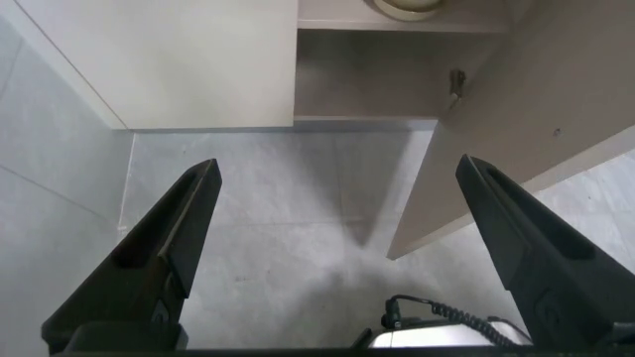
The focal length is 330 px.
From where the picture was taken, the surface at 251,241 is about 79.0 centimeters away.
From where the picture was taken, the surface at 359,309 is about 74.5 centimeters away.
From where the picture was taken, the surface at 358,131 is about 94.5 centimeters away.
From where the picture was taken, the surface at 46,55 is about 53.6 centimeters away.
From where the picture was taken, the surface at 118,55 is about 54.9 centimeters away.
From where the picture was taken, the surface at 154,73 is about 59.7 centimeters away.
